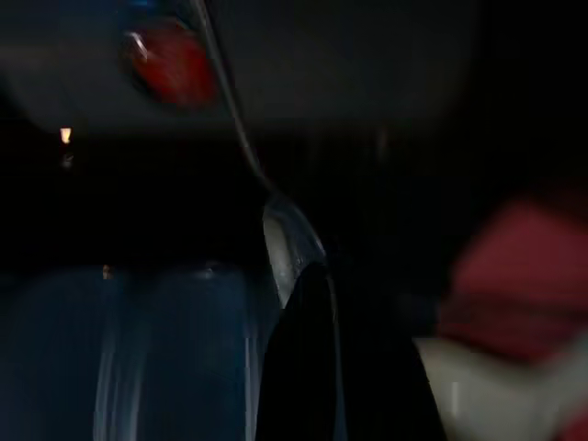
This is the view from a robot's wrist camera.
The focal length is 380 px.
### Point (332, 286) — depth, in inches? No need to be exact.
about 3 in

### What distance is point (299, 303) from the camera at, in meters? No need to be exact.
about 0.08 m

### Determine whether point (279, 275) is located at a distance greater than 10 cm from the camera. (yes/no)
yes

